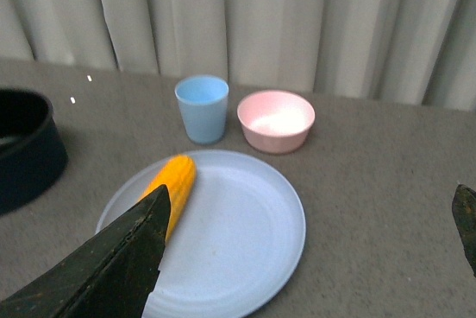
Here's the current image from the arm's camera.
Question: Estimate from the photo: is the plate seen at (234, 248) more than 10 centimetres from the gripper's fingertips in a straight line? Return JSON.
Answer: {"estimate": true}

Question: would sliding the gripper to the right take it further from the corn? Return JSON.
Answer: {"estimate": true}

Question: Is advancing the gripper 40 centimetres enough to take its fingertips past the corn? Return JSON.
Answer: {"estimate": true}

